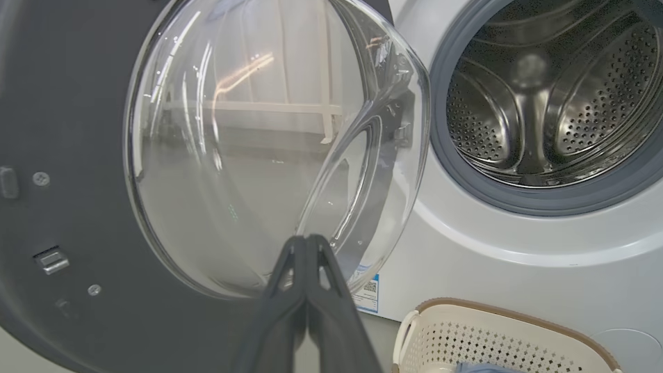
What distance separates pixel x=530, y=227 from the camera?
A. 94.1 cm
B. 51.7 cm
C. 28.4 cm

B

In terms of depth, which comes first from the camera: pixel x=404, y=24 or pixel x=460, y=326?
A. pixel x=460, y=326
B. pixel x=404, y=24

B

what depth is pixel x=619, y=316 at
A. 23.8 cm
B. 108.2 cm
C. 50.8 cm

C

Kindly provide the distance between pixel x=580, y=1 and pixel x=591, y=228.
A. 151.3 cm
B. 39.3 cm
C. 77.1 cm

B

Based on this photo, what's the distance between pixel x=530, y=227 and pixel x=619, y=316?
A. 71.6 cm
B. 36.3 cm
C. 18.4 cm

C

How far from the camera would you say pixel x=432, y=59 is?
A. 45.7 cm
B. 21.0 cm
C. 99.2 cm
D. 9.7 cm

A

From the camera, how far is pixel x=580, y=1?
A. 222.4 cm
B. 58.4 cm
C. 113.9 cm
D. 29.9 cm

B

